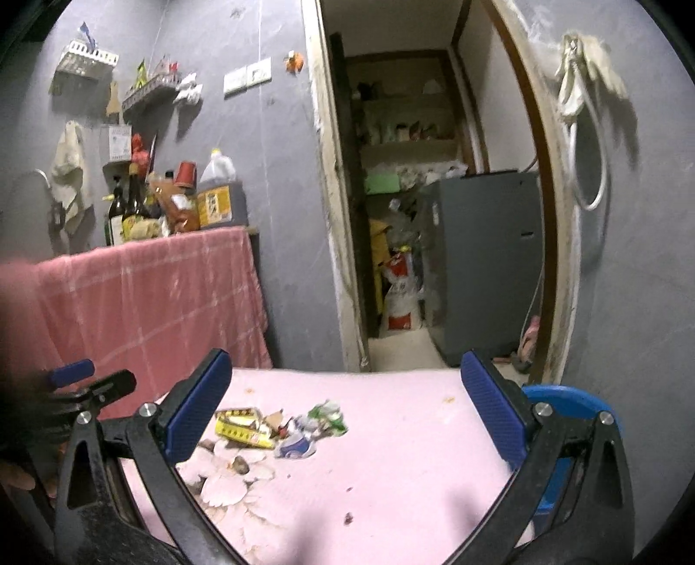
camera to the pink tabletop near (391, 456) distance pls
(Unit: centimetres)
21.1 centimetres

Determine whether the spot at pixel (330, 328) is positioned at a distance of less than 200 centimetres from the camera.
Yes

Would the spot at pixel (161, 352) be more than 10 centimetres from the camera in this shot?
Yes

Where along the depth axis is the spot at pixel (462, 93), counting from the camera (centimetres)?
149.6 centimetres

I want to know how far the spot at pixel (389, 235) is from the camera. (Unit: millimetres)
1695 millimetres

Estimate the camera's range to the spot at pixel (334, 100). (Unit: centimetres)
67.5 centimetres

